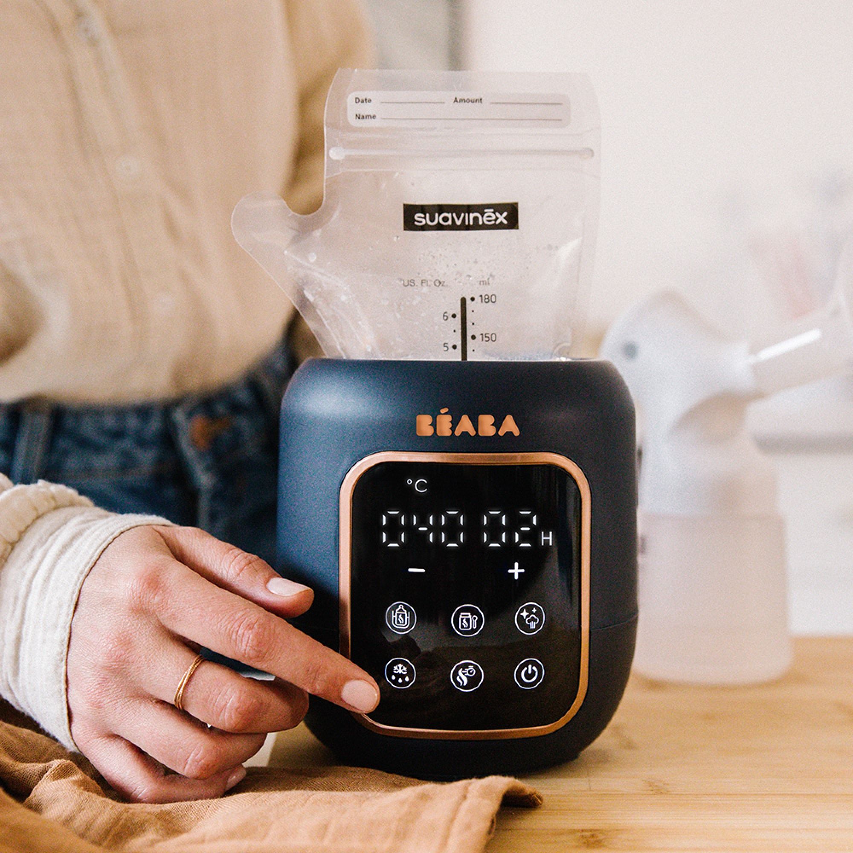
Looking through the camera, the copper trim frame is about 0.473m away.
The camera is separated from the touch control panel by 0.467m.
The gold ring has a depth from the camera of 0.454m.
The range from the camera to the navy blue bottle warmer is 0.467m.
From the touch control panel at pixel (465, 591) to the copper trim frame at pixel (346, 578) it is 0.043m.
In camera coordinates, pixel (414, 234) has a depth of 0.499m.
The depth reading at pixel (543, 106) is 0.498m.
